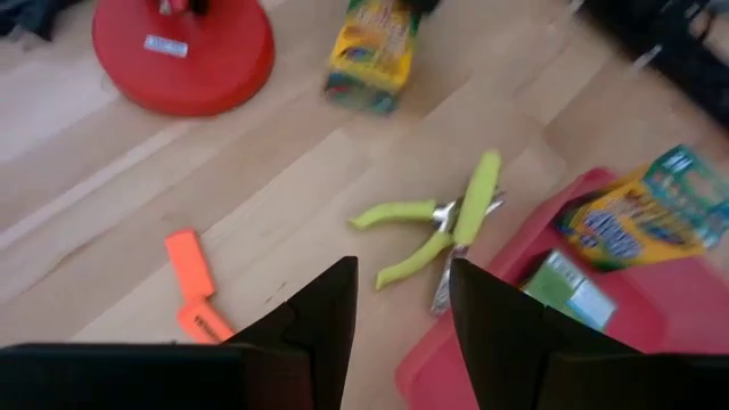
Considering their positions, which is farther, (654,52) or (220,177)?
(654,52)

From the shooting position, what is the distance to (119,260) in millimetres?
278

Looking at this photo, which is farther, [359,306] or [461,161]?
[461,161]

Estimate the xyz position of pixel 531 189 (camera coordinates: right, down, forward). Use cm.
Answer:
(16.4, -1.9, 37.0)

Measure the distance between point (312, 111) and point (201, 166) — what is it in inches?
4.40

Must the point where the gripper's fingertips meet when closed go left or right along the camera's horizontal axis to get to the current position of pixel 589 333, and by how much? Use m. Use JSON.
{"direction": "right", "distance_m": 0.029}

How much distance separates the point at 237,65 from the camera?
31.7cm

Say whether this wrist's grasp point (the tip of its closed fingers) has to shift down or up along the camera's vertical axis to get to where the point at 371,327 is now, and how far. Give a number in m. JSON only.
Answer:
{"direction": "down", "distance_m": 0.078}

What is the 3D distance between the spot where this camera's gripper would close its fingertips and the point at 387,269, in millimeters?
194

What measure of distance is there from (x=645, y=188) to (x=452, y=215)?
142 millimetres

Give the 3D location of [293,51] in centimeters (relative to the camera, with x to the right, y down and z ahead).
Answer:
(-7.4, -15.5, 36.3)

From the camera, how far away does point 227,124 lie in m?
0.327

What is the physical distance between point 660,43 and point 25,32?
65.3 centimetres

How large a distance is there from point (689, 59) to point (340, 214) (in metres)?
0.466

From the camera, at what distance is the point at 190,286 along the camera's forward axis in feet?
0.894

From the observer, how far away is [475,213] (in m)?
0.294

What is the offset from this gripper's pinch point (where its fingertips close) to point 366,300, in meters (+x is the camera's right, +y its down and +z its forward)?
(-0.012, 0.057, 0.196)

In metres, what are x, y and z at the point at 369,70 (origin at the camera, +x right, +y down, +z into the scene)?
(0.001, -0.117, 0.310)

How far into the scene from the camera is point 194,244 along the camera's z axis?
28.1 centimetres

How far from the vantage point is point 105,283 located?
10.69 inches

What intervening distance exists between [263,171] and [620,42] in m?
0.469

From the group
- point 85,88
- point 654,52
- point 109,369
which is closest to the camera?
point 109,369

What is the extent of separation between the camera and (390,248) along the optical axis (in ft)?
1.058

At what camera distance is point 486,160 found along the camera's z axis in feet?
0.968

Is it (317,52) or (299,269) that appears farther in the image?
(317,52)

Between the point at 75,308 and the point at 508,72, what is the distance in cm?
45.6

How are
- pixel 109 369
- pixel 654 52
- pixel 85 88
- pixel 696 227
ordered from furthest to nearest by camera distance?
pixel 654 52, pixel 85 88, pixel 696 227, pixel 109 369
